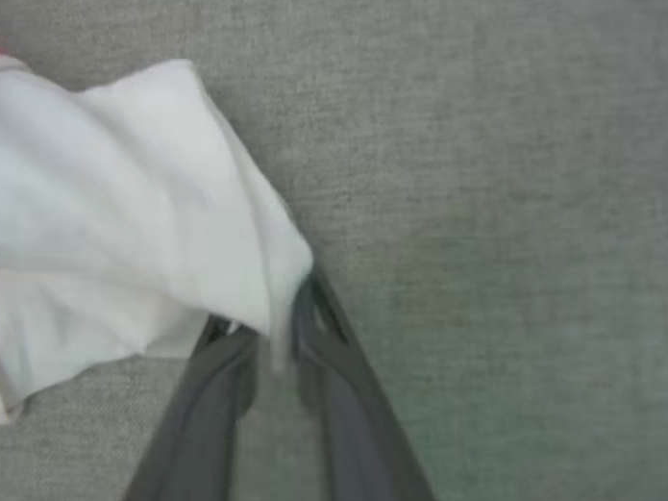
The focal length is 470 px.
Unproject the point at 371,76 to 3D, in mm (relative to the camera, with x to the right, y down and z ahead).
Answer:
(9, -42, 113)

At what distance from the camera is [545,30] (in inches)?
4.52

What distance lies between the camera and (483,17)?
11.5 cm

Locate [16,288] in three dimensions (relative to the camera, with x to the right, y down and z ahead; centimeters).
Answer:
(-7.3, 0.9, 9.9)

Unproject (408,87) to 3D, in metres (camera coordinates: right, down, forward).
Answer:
(0.017, -0.039, 0.113)

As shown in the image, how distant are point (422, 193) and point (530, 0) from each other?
5.3 cm

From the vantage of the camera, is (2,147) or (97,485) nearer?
(2,147)

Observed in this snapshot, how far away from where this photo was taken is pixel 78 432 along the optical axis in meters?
0.109

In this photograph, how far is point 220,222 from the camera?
3.36 inches

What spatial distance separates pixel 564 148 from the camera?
11.2 centimetres

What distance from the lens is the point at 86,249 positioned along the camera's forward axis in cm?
8.1

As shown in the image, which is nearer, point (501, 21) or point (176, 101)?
point (176, 101)

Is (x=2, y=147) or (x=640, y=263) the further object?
(x=640, y=263)

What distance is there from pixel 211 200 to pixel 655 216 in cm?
9.6

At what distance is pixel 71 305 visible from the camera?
0.328ft

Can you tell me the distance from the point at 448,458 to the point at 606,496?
0.034m

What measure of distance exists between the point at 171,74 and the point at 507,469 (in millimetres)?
111

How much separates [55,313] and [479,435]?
3.94 inches

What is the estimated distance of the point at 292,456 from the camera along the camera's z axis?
0.109 metres

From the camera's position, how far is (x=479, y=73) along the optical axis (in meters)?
0.114

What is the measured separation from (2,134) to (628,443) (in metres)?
0.142
